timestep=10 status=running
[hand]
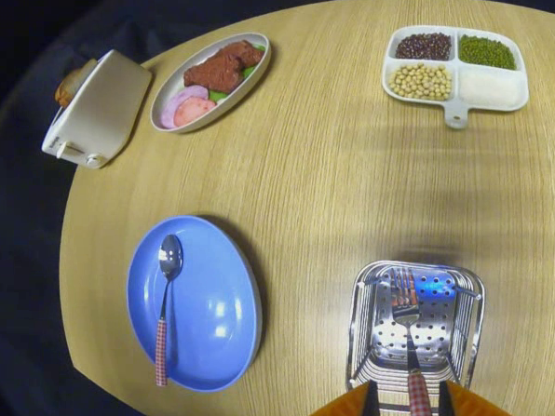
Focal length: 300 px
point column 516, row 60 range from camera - 0.23 m
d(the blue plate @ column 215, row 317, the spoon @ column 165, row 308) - 0.07 m
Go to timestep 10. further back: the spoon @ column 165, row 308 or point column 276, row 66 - point column 276, row 66
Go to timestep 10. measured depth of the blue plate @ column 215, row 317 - 0.31 m
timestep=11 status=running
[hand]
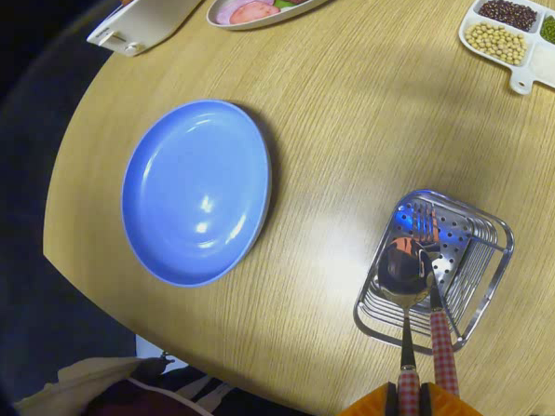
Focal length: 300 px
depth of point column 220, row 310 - 0.32 m
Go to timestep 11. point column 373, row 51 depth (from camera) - 0.27 m
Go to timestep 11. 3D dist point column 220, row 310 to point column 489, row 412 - 0.33 m
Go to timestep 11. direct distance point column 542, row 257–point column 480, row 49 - 0.24 m
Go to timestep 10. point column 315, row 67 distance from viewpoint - 0.35 m
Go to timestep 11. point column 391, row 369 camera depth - 0.24 m
